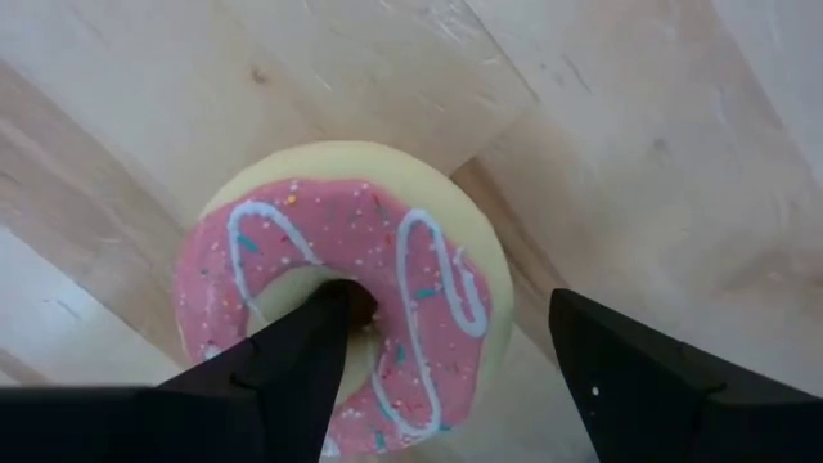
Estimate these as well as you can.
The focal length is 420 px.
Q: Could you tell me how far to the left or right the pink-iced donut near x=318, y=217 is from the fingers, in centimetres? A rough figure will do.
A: From here, 3 cm to the left.
